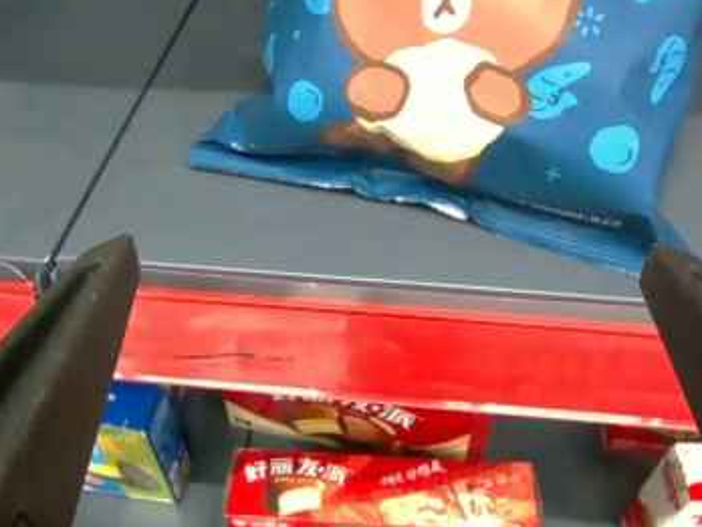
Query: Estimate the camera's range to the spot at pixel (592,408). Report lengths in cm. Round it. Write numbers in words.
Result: Twenty-six centimetres.
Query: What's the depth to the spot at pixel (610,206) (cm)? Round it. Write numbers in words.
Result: Twenty-five centimetres.
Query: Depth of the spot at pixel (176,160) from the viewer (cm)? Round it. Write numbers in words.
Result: Thirty centimetres.
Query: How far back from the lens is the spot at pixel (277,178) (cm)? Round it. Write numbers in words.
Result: Twenty-nine centimetres.
